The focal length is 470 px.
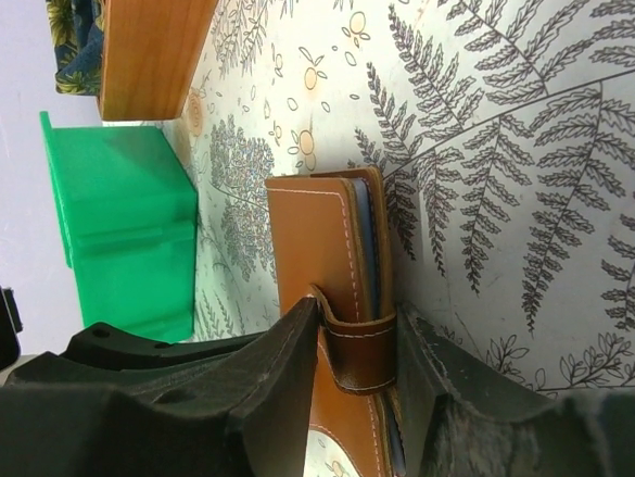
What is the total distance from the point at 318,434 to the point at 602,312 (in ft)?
0.54

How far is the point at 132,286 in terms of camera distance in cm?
33.7

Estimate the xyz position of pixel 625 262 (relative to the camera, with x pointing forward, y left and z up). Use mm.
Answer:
(87, -61, -5)

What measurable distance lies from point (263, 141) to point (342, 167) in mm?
66

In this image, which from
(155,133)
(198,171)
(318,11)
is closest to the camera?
(318,11)

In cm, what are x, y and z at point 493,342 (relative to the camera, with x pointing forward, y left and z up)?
(12.0, -4.7, -2.8)

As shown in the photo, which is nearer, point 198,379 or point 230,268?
point 198,379

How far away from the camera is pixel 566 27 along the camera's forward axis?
0.298 ft

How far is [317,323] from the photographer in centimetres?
13.8

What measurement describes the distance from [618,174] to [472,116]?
0.128 ft

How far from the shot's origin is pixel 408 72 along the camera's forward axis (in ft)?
0.43

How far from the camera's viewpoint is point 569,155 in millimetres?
94

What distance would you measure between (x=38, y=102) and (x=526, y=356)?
28.11 inches

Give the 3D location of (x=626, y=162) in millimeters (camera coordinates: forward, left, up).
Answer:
(84, -59, 15)

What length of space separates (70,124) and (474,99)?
67.4 cm

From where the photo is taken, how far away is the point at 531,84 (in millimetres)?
100

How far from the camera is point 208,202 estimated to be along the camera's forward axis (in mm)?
311

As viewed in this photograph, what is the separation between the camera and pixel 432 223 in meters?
0.13

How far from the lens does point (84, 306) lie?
1.060 feet

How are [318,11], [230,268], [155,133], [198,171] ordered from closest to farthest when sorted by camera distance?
[318,11] → [230,268] → [198,171] → [155,133]

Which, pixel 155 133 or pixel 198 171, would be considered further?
pixel 155 133

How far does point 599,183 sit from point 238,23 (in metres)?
0.19

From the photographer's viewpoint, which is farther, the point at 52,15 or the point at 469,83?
the point at 52,15
